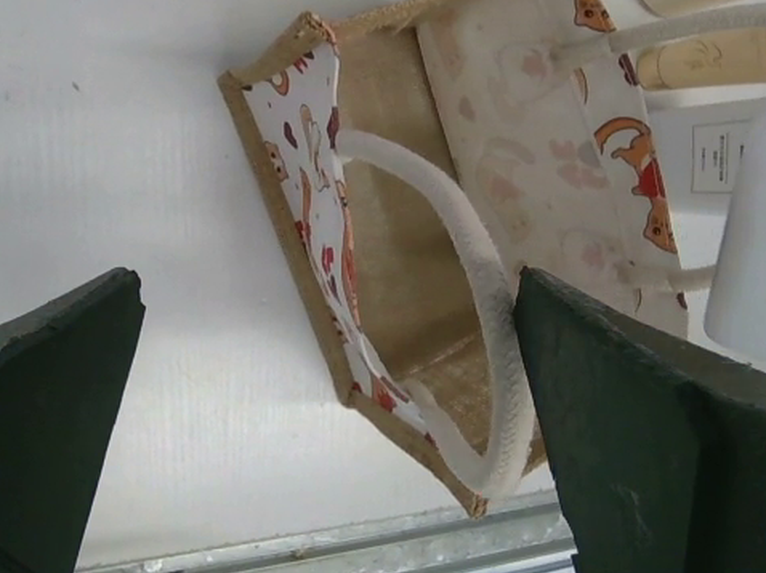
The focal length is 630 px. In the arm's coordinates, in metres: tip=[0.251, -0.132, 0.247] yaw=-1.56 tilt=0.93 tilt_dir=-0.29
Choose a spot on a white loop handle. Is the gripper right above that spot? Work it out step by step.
White loop handle: at (494, 472)
Where the gripper would land: (190, 231)
Offset right in the image ≈ 0.043 m
Offset up in the image ≈ -0.050 m
Image right, in the arm's axes = (cos(yaw), sin(yaw)) = (cos(-1.56), sin(-1.56)) = (0.011, -1.000)
Image up, in the arm's axes = (-sin(yaw), cos(yaw)) = (1.000, 0.011)
Move = offset right × image right + offset up × image up = 0.043 × (0.011, -1.000) + (-0.050) × (1.000, 0.011) = (-0.050, -0.044) m
Target = tip + move = (0.251, -0.132) + (-0.050, -0.044) = (0.201, -0.176) m
Length of the move = √((-0.050)² + (-0.044)²) = 0.067 m
Lined up (within 0.02 m)? 0.067 ≥ 0.02, so no
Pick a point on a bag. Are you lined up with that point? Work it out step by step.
Bag: at (491, 84)
Where the gripper would land: (190, 231)
Offset right in the image ≈ 0.154 m
Offset up in the image ≈ 0.083 m
Image right, in the arm's axes = (cos(yaw), sin(yaw)) = (cos(-1.56), sin(-1.56)) = (0.011, -1.000)
Image up, in the arm's axes = (-sin(yaw), cos(yaw)) = (1.000, 0.011)
Move = offset right × image right + offset up × image up = 0.154 × (0.011, -1.000) + 0.083 × (1.000, 0.011) = (0.085, -0.153) m
Target = tip + move = (0.251, -0.132) + (0.085, -0.153) = (0.336, -0.285) m
Length of the move = √(0.085² + (-0.153)²) = 0.175 m
Lined up (within 0.02 m)? 0.175 ≥ 0.02, so no
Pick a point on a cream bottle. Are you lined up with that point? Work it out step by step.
Cream bottle: at (742, 56)
Where the gripper would land: (190, 231)
Offset right in the image ≈ 0.337 m
Offset up in the image ≈ 0.111 m
Image right, in the arm's axes = (cos(yaw), sin(yaw)) = (cos(-1.56), sin(-1.56)) = (0.011, -1.000)
Image up, in the arm's axes = (-sin(yaw), cos(yaw)) = (1.000, 0.011)
Move = offset right × image right + offset up × image up = 0.337 × (0.011, -1.000) + 0.111 × (1.000, 0.011) = (0.115, -0.336) m
Target = tip + move = (0.251, -0.132) + (0.115, -0.336) = (0.366, -0.468) m
Length of the move = √(0.115² + (-0.336)²) = 0.355 m
Lined up (within 0.02 m)? 0.355 ≥ 0.02, so no
